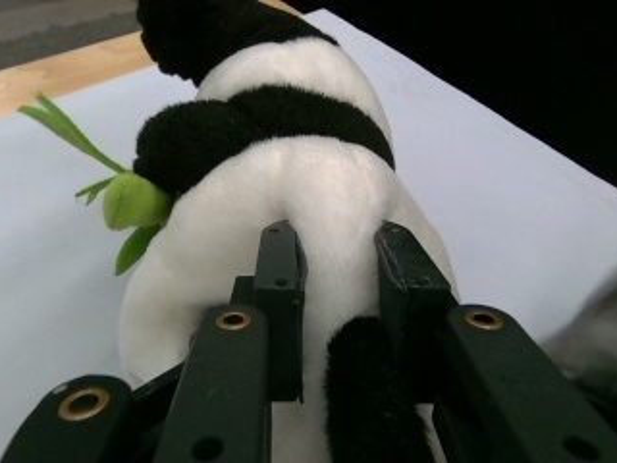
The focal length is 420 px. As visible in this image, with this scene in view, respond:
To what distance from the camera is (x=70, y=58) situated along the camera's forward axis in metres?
0.38

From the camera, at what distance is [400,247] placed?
92 millimetres

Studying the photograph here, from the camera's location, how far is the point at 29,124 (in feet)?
0.96

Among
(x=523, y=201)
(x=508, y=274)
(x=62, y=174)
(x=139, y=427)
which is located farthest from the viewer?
(x=523, y=201)

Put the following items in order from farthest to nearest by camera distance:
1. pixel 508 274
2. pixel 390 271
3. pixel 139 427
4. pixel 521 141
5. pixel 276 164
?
pixel 521 141 > pixel 508 274 > pixel 276 164 > pixel 390 271 > pixel 139 427

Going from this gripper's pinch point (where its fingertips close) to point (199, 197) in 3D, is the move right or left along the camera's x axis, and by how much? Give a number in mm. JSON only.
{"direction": "left", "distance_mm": 36}

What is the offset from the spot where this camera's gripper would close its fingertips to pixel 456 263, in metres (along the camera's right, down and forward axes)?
(0.104, 0.016, 0.204)

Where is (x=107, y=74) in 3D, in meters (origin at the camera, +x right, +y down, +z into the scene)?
(-0.184, -0.144, 0.375)

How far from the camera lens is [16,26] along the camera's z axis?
140.0cm

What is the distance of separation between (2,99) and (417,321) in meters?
0.38

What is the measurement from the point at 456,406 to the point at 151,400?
2.06 inches

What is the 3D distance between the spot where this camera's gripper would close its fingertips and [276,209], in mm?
21

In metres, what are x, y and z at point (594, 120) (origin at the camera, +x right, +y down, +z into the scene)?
(0.355, -0.138, 0.525)

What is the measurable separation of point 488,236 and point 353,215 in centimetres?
28.3

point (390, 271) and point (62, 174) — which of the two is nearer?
point (390, 271)

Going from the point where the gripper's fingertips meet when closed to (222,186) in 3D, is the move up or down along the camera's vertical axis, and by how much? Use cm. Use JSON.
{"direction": "up", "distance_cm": 1.9}

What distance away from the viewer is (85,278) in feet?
0.76

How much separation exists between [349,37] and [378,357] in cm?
48.9

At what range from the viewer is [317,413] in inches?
3.67

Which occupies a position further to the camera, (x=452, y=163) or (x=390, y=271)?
(x=452, y=163)

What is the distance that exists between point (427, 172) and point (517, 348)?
0.33m

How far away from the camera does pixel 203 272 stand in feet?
0.38

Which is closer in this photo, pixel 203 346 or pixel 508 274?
pixel 203 346

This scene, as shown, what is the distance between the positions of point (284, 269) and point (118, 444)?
0.134ft

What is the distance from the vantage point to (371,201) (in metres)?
0.10

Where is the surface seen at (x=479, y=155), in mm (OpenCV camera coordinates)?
(168, -75, 416)

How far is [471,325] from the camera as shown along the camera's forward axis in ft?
0.24
